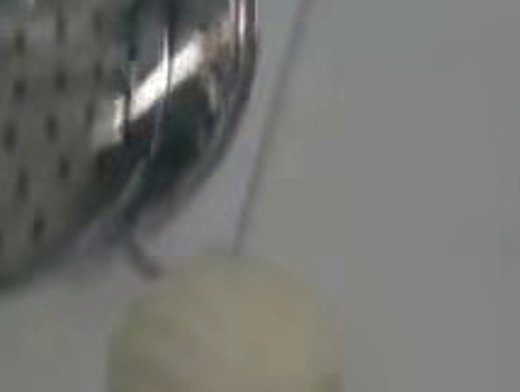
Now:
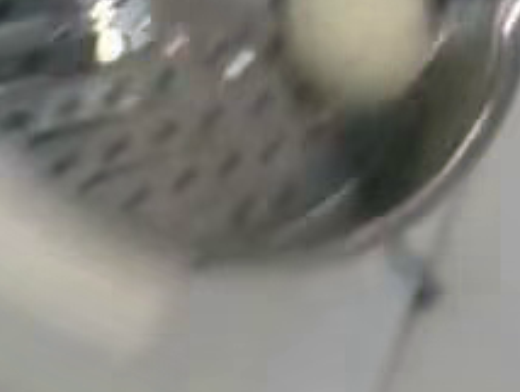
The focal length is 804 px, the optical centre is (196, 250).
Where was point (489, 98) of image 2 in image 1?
[221, 118]
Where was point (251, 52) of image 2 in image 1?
out of view
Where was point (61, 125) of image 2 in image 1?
out of view
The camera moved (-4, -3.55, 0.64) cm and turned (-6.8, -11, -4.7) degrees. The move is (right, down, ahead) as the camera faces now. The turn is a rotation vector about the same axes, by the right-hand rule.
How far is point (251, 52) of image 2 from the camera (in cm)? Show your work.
Match in image 1: out of view, so can't triangulate
Depth by eye ≈ 37.8 cm
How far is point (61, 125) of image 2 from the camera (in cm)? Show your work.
Match in image 1: out of view, so can't triangulate
Depth by eye ≈ 33.7 cm
